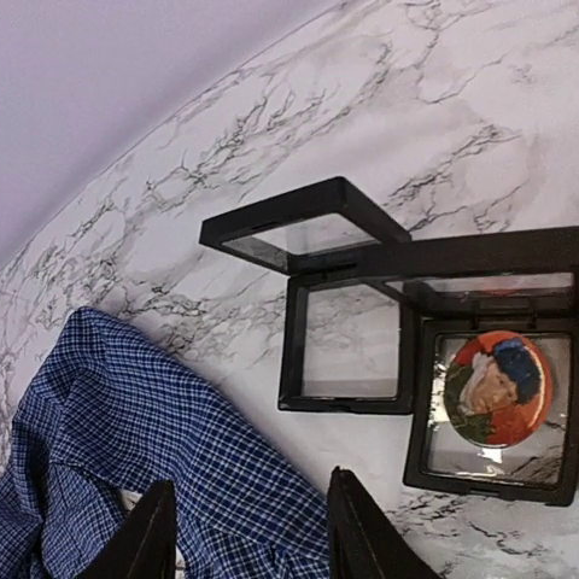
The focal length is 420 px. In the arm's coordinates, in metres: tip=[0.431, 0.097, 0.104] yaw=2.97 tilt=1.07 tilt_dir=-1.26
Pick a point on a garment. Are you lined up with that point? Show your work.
Garment: pixel (113, 416)
Spot straight below the gripper: (389, 476)
Offset right in the picture ≈ -0.209 m
Offset up in the picture ≈ 0.045 m
Picture right, in the arm's axes = (cos(yaw), sin(yaw)) = (cos(2.97), sin(2.97)) = (-0.985, 0.171)
Picture up, in the arm's axes = (-sin(yaw), cos(yaw)) = (-0.171, -0.985)
Move = offset right × picture right + offset up × picture up = -0.209 × (-0.985, 0.171) + 0.045 × (-0.171, -0.985) = (0.198, -0.080) m
New position = tip + move = (0.431, 0.097) + (0.198, -0.080) = (0.629, 0.017) m
Distance to move = √(0.198² + (-0.080)²) = 0.214 m
Lined up (within 0.02 m)? 0.214 ≥ 0.02, so no
